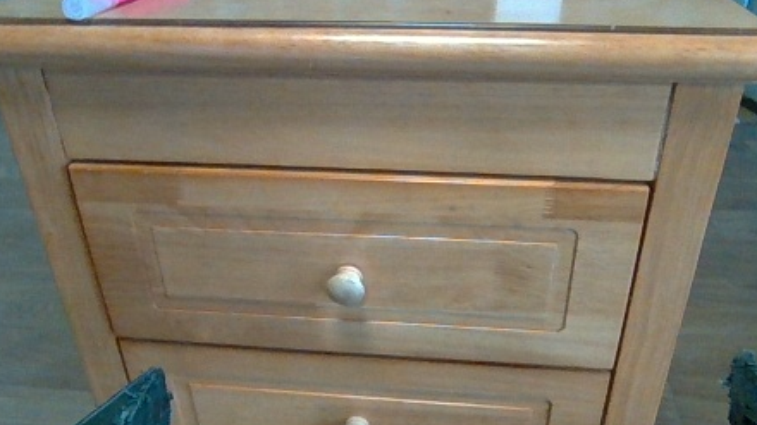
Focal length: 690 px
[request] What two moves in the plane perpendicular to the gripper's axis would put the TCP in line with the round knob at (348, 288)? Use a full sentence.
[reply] Move the gripper 3.1 cm to the left and 18.9 cm down.
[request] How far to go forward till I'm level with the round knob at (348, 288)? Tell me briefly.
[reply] Looks like 29.8 cm.
